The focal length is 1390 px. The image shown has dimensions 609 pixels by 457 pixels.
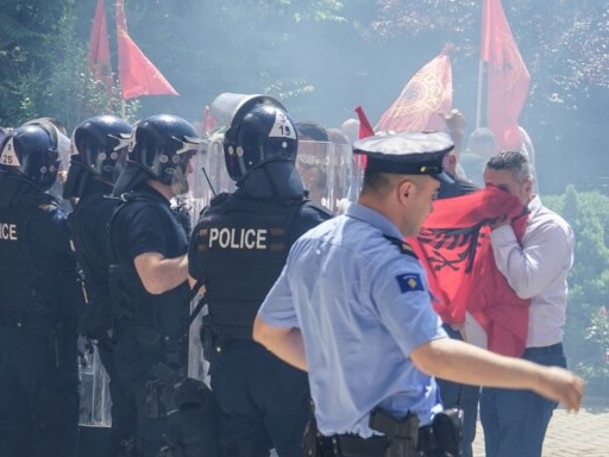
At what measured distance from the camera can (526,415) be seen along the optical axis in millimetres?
6522

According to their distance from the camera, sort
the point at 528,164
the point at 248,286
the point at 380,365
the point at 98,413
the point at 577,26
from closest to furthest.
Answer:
1. the point at 380,365
2. the point at 248,286
3. the point at 528,164
4. the point at 98,413
5. the point at 577,26

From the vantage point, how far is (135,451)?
6.44 m

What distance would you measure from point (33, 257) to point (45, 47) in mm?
10617

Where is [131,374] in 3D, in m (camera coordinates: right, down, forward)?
(-0.81, 0.68, 6.57)

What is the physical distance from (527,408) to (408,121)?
173 inches

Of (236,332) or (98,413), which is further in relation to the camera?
(98,413)

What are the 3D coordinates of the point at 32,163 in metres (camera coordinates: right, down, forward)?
(-1.37, -0.33, 7.10)

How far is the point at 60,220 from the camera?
7.09 metres

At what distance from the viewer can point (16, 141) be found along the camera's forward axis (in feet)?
23.4

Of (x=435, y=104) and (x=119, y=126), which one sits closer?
(x=119, y=126)

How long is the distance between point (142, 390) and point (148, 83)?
297 inches

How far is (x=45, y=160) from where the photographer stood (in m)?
7.13

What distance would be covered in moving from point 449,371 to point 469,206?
9.47ft

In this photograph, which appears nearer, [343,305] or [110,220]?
[343,305]

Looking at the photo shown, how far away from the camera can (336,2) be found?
25776mm

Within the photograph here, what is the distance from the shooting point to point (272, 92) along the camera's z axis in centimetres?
2360

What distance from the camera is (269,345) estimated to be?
4684mm

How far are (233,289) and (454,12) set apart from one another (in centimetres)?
2638

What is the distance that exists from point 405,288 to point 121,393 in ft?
9.82

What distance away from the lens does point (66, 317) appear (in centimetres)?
714

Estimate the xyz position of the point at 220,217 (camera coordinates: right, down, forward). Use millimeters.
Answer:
(-350, -47, 5827)

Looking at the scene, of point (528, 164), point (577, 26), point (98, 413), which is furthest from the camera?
point (577, 26)
